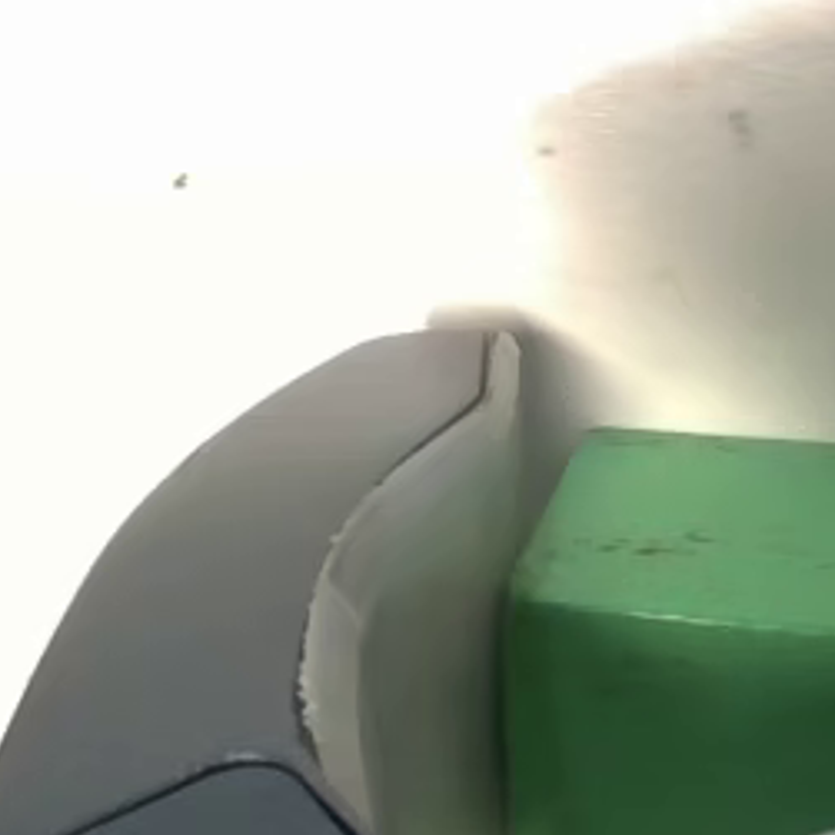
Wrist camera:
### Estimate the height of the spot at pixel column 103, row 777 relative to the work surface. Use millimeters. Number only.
85

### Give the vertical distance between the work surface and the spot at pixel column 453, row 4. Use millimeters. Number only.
0

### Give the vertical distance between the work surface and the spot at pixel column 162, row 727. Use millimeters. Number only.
81

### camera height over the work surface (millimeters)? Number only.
139

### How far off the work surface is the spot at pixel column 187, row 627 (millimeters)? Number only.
73

